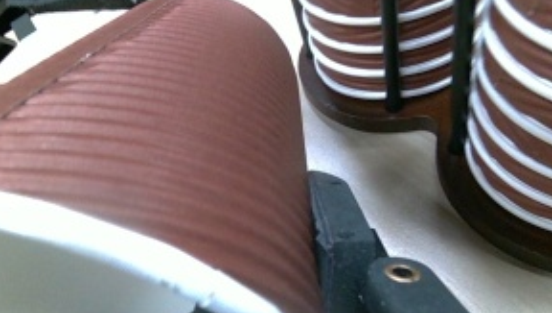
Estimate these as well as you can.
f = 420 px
Judge whether the brown ribbed paper cup at pixel column 144, row 143 lies more than 0.1 m away from the camera.
A: Yes B: No
-> B
Pixel column 445, row 116 — depth?
A: 0.19 m B: 0.89 m C: 0.41 m D: 0.09 m
-> A
At what distance from the camera does pixel column 436, row 58 appear?
A: 0.72 m B: 0.37 m C: 0.19 m
-> C
Camera distance of pixel column 301, row 254?
A: 0.15 m B: 0.07 m
-> B
Could you work out the distance between the brown ribbed paper cup at pixel column 144, row 143 and pixel column 436, row 58?
A: 0.08 m B: 0.16 m
-> B
Pixel column 321, row 102 or pixel column 177, row 123: which one is nearer the camera?
A: pixel column 177, row 123 B: pixel column 321, row 102
-> A
